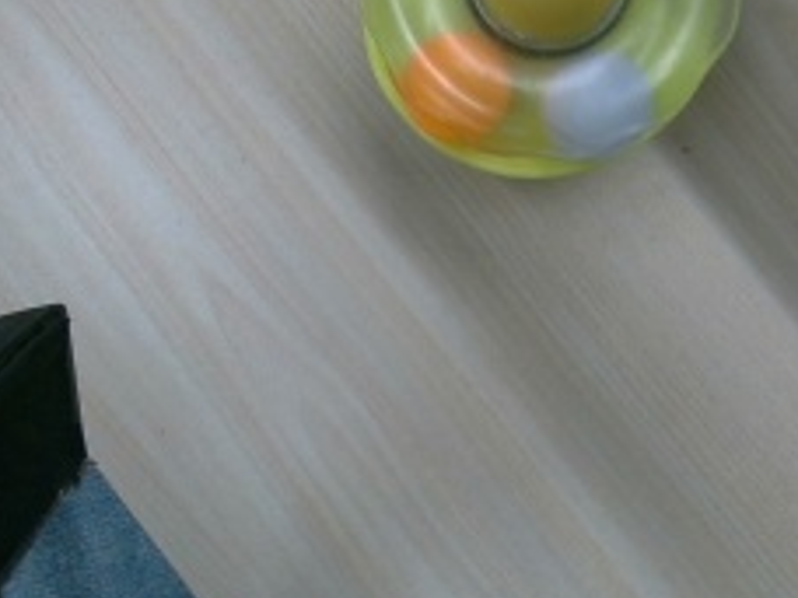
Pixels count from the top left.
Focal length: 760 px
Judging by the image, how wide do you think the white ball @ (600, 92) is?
2.3 cm.
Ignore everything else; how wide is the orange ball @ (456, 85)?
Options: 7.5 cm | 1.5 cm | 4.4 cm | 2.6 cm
2.6 cm
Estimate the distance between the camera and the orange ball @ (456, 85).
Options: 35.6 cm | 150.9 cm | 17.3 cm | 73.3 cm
17.3 cm
